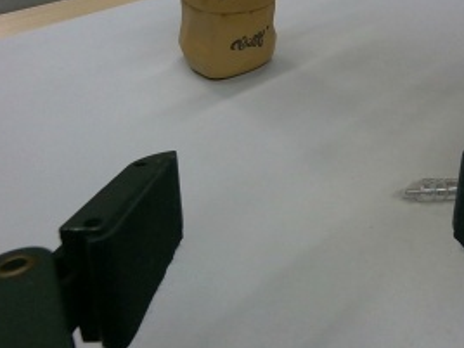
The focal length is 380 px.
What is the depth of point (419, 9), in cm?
46.0
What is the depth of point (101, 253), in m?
0.061
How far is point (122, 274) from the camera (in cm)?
6.4
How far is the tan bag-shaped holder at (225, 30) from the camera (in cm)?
30.4
